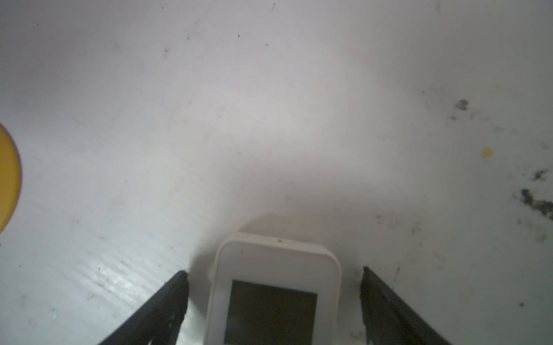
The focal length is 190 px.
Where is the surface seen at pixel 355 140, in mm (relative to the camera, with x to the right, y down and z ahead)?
(42, -14, 101)

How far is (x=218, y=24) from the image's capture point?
0.104 meters

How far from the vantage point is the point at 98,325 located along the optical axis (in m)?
0.095

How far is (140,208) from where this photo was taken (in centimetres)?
9.8

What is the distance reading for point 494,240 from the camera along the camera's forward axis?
0.325ft

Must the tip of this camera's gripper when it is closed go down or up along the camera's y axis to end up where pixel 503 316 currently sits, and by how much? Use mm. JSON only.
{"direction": "down", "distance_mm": 19}

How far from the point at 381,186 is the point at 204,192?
0.299 feet

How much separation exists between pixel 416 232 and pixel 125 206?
0.149 m

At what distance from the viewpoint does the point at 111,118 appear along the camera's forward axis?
10.0 centimetres

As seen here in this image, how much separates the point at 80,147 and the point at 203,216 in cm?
7.1

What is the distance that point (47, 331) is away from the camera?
95 mm

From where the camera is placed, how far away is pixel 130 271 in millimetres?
97

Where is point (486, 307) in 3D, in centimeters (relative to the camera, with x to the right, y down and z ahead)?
(10.6, 6.5, 9.7)

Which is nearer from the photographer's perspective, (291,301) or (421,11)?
(291,301)

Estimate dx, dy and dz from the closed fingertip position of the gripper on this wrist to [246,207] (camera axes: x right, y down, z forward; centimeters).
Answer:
(-1.4, -3.2, 0.5)

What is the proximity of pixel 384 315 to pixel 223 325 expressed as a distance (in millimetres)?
67

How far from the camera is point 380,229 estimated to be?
10.0 cm

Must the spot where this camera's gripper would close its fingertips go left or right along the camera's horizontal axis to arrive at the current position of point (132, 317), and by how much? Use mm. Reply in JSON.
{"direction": "left", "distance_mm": 47}

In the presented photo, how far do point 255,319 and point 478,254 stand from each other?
0.379ft

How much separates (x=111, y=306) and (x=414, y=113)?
0.180 metres

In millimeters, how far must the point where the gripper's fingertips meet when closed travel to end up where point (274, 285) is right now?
9

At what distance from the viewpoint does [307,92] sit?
10.2 cm

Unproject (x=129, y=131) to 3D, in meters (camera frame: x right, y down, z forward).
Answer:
(-0.075, -0.018, 0.100)
